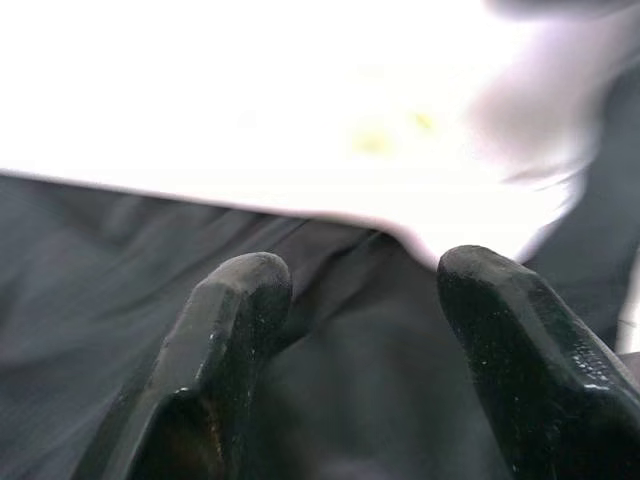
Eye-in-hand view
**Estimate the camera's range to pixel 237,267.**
Maybe 8.5 cm.

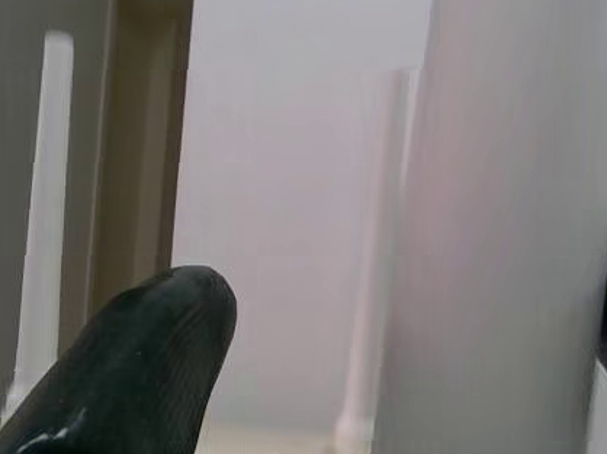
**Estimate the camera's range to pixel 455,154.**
Maybe 8.4 cm.

